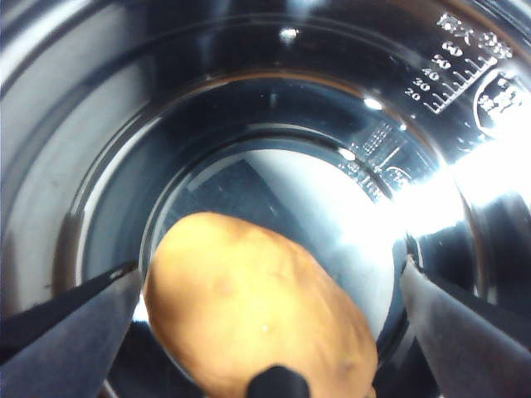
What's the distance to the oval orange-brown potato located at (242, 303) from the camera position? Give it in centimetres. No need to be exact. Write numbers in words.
Eleven centimetres.
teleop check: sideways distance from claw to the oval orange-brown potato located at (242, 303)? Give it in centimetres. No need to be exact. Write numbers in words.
Left by one centimetre.
